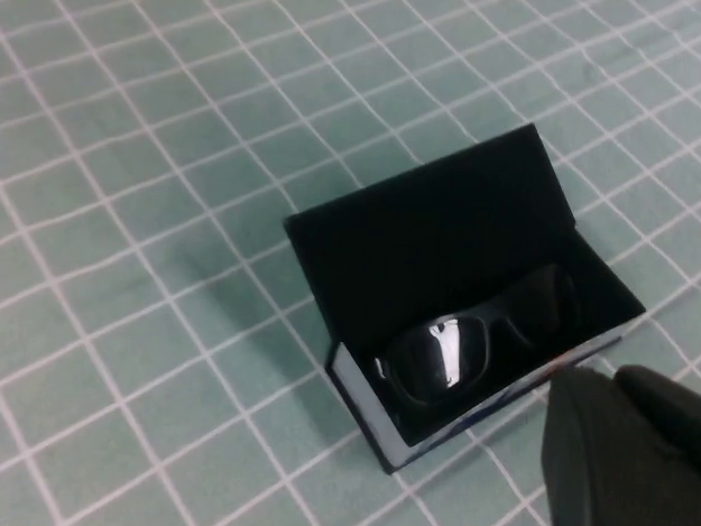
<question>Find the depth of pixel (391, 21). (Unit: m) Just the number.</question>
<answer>0.509</answer>
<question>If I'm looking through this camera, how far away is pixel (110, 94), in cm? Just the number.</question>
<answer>46.8</answer>
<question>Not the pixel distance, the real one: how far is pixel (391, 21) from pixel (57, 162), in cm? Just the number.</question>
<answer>25.7</answer>
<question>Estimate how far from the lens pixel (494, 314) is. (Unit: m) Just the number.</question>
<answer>0.354</answer>
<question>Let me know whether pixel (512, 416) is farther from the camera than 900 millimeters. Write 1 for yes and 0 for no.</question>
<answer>0</answer>
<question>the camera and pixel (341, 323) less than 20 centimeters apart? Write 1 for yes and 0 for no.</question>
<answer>0</answer>
